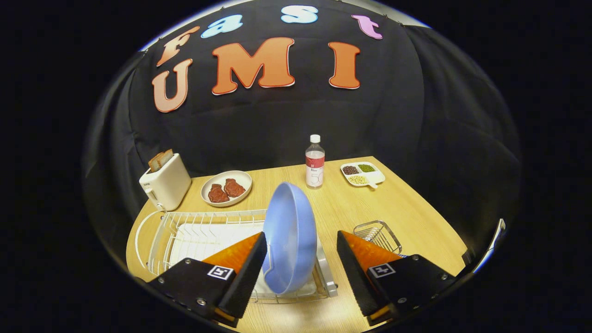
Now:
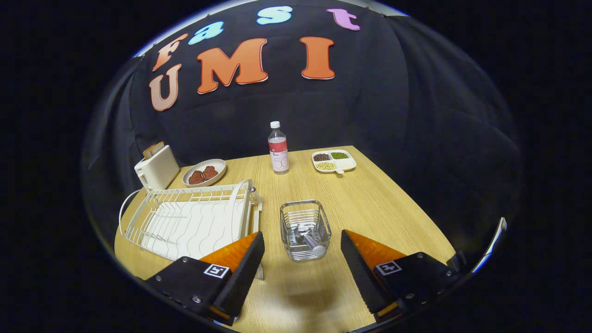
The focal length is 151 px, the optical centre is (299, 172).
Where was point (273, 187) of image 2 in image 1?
[311, 203]
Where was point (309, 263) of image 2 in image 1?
hidden
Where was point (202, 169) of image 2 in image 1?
[222, 182]
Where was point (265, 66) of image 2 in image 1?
[292, 70]
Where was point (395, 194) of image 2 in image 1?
[421, 206]
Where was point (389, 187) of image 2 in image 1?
[415, 199]
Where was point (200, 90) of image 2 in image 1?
[215, 91]
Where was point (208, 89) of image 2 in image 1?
[226, 91]
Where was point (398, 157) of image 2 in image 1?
[409, 166]
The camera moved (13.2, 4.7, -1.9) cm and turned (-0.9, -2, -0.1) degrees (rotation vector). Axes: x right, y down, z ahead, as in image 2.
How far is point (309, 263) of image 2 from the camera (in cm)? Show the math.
Match in image 1: hidden, so can't triangulate
Estimated depth ≈ 22.2 cm
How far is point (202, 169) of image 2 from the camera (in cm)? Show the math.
Match in image 1: (222, 182)
Lens distortion: too large to triangulate
Estimated depth ≈ 54.3 cm
